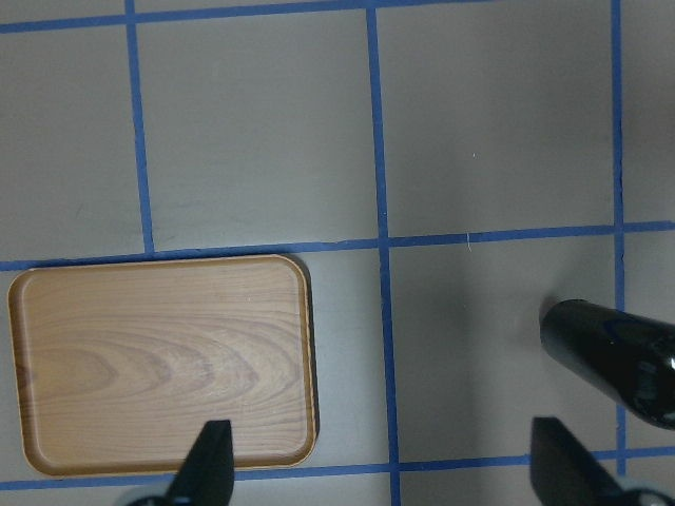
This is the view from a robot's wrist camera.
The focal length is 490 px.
Measured from the fingertips, the wooden tray at (134, 353) is 42 centimetres away.
